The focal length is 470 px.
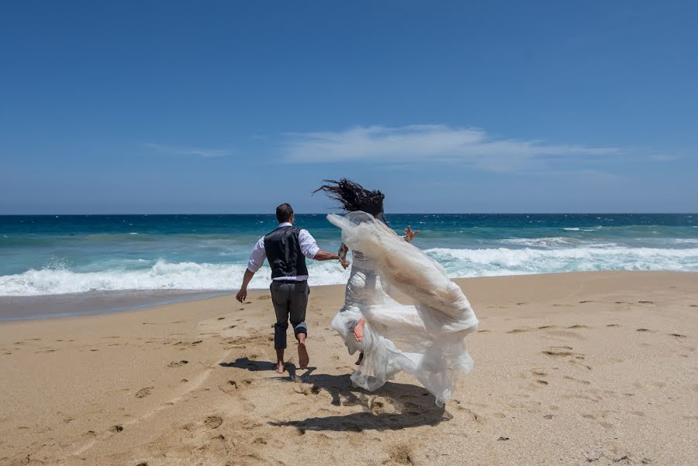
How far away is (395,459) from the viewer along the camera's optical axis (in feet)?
10.2

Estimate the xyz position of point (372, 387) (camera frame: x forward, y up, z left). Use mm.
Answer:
(3957, -1310, -200)

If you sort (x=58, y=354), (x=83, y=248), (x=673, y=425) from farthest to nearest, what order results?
1. (x=83, y=248)
2. (x=58, y=354)
3. (x=673, y=425)

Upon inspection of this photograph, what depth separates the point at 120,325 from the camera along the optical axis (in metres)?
7.82

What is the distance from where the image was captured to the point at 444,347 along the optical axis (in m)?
3.67

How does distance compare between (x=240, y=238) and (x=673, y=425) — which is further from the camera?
(x=240, y=238)

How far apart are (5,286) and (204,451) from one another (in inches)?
479

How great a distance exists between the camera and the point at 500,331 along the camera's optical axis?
6.47 meters

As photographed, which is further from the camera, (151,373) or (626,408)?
(151,373)

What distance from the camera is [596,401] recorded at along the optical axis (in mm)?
3893

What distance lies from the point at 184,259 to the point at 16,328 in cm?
1160

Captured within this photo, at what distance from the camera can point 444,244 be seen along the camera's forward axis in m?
26.6

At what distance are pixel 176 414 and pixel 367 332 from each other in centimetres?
174

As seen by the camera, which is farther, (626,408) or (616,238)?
(616,238)

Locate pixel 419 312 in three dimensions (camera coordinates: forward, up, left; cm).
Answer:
(369, -63, -55)

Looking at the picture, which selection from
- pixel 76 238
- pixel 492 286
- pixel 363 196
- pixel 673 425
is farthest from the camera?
pixel 76 238

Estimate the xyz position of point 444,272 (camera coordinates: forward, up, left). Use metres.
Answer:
(3.68, -0.31, -0.75)

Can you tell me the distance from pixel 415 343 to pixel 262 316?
4.76m

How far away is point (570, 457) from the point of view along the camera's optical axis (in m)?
3.07

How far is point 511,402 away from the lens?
3.94 m

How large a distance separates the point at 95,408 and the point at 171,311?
5.04 m

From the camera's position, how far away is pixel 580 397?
399 cm

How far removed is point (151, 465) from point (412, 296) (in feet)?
7.08
